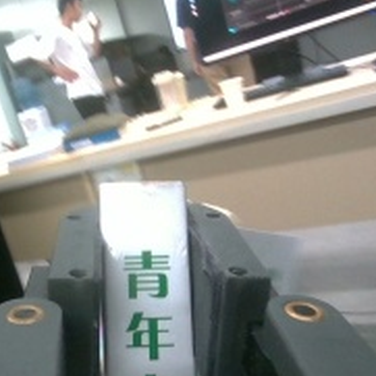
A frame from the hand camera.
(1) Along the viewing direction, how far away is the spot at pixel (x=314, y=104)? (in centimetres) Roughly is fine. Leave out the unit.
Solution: 139
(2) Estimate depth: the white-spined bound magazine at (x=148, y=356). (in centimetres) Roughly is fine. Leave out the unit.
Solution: 9
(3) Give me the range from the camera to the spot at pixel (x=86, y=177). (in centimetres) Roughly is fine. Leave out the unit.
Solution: 163
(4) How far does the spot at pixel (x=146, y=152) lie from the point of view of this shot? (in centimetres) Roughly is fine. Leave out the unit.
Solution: 154
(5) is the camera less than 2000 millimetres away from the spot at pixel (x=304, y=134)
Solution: Yes.
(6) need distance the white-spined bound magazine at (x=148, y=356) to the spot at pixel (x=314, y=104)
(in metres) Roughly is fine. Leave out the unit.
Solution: 1.37
